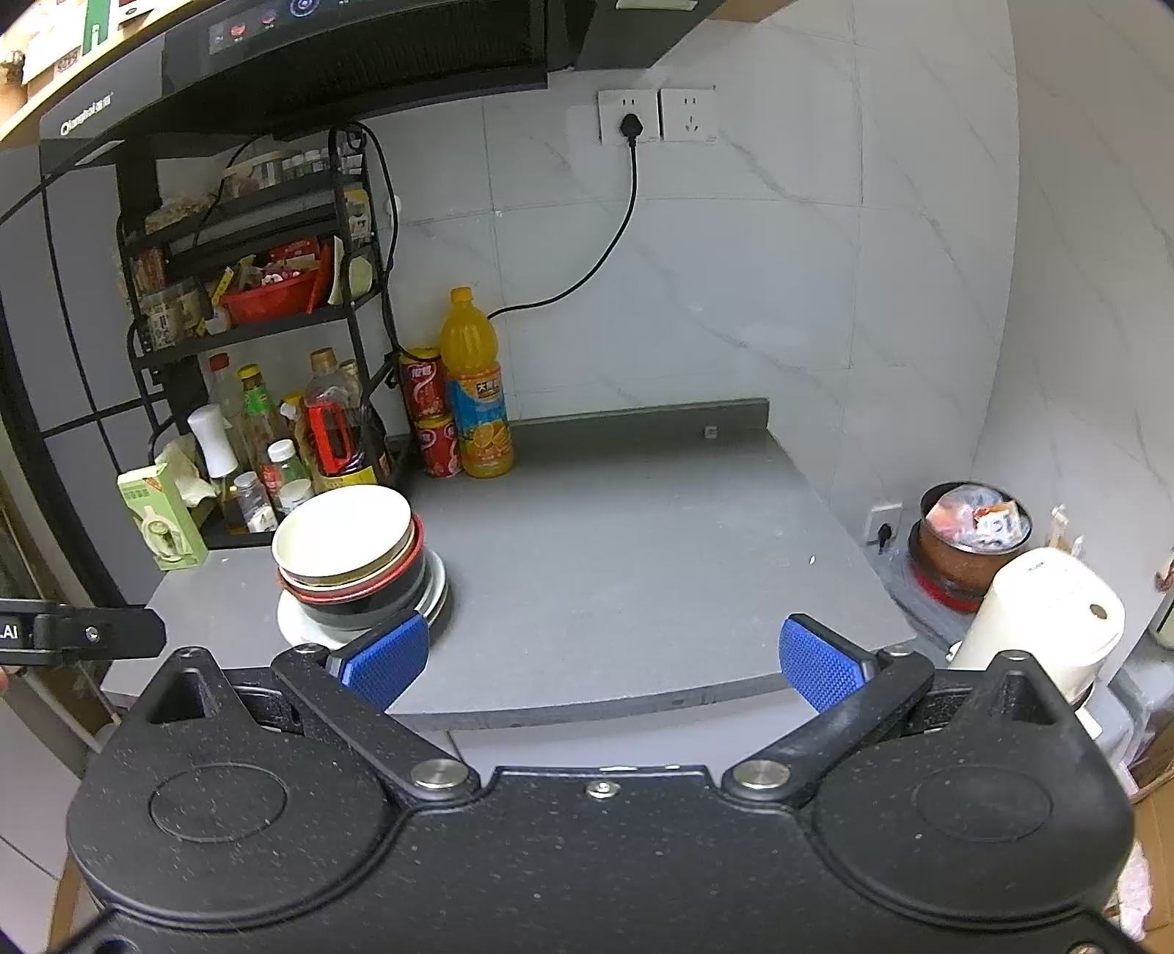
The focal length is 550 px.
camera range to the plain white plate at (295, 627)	49.6cm
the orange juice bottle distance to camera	68.9cm
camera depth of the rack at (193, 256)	61.0cm
